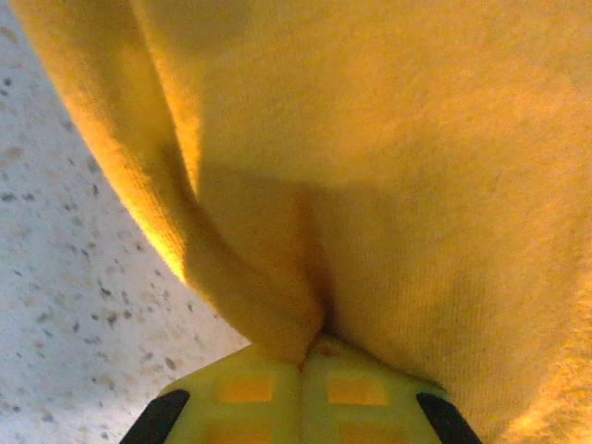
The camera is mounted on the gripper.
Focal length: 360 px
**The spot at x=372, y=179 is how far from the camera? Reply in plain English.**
The spot at x=372, y=179 is at a depth of 8.2 cm.

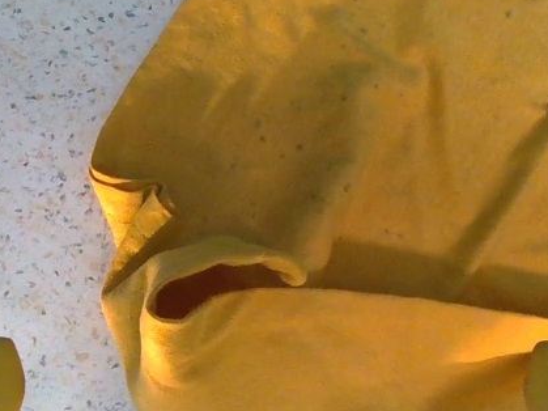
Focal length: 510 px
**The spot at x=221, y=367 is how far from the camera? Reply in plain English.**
The spot at x=221, y=367 is at a depth of 17.4 cm.

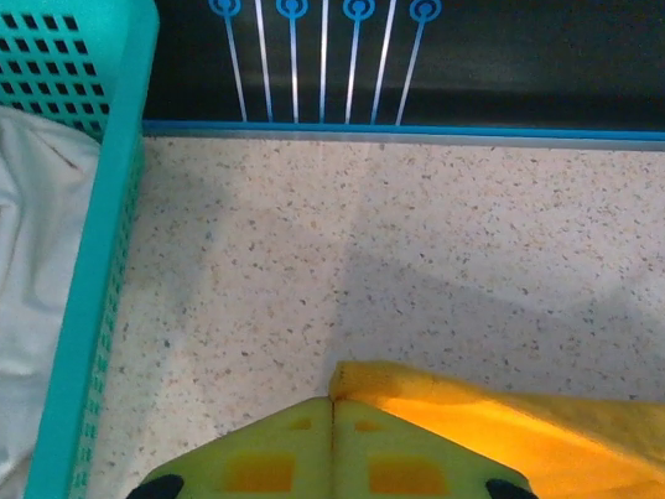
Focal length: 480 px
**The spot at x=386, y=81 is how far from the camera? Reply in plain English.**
The spot at x=386, y=81 is at a depth of 31.5 cm.

